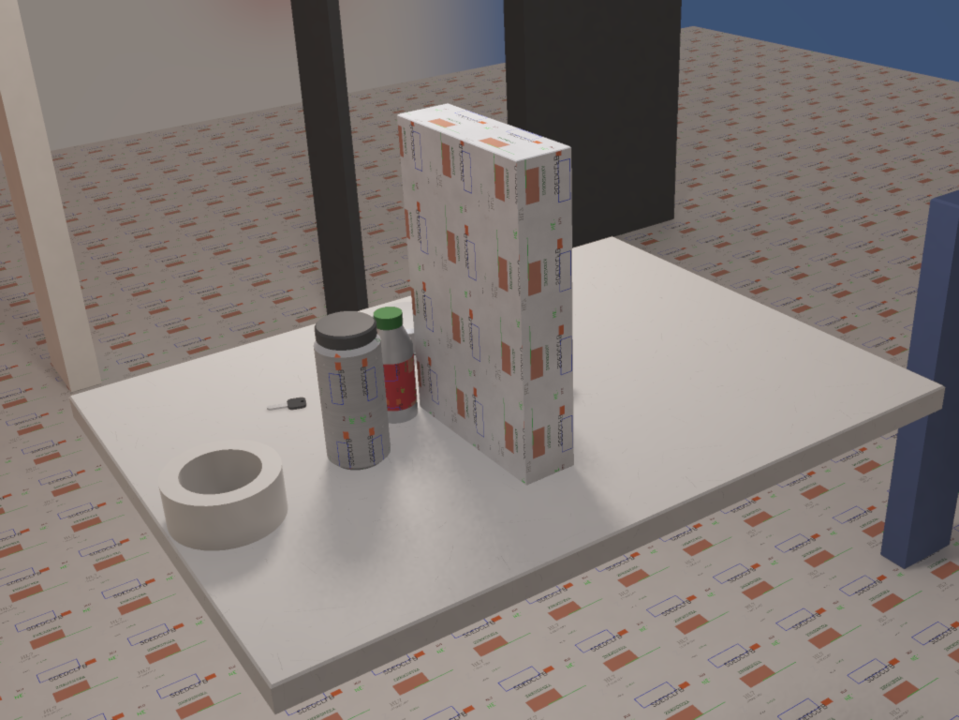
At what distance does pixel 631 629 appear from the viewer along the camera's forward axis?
86.07 inches

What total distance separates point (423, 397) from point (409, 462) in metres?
0.104

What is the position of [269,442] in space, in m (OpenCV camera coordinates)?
(-0.217, 0.085, 1.184)

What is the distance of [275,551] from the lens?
1017 millimetres

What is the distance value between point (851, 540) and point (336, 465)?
159.1 cm

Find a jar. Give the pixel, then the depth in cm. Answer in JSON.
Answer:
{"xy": [352, 390], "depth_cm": 108.3}

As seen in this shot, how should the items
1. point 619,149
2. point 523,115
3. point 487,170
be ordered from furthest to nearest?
point 619,149 > point 523,115 > point 487,170

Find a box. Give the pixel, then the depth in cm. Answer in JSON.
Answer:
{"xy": [492, 284], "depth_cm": 103.6}

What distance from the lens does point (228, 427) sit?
1215mm

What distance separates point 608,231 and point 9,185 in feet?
6.312

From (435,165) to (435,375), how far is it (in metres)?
0.231

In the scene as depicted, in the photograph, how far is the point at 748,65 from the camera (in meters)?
6.113

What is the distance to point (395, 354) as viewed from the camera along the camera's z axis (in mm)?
1172

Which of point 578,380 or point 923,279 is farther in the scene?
point 923,279

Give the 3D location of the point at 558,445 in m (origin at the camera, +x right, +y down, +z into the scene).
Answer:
(0.076, 0.082, 1.097)

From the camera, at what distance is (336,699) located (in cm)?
205.5

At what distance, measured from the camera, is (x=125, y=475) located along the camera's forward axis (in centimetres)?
114.1

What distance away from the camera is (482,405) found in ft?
3.666

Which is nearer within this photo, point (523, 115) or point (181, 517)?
point (181, 517)
